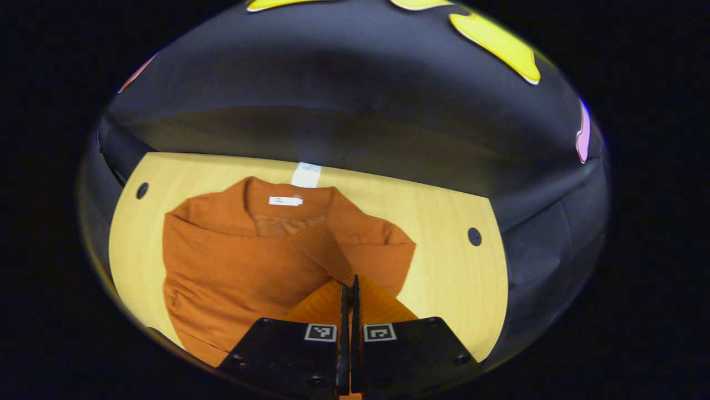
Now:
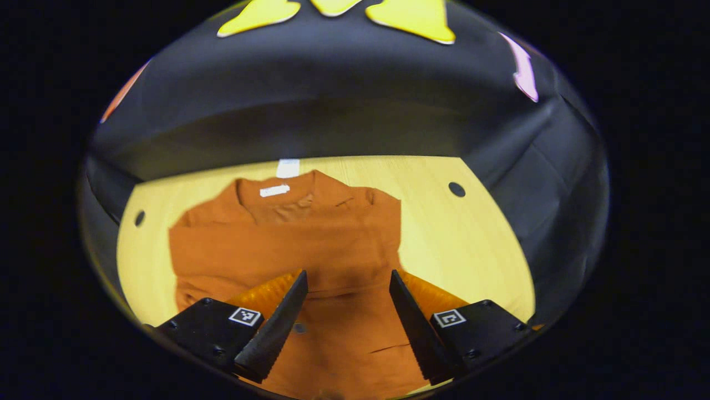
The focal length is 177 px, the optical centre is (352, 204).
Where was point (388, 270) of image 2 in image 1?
hidden
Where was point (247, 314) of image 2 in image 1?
on the gripper
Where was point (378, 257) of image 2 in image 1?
hidden
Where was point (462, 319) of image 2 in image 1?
on the gripper
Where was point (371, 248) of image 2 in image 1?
hidden
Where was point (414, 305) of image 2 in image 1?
on the gripper
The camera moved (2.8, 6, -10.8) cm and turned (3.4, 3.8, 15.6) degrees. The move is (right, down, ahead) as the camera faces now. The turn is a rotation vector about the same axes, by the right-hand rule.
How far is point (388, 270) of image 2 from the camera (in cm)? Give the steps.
Match in image 1: hidden, so can't triangulate
Depth by eye ≈ 24.4 cm
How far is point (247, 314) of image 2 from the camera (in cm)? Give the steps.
Match in image 1: it moves with the camera, so can't triangulate
Depth by eye ≈ 6.1 cm
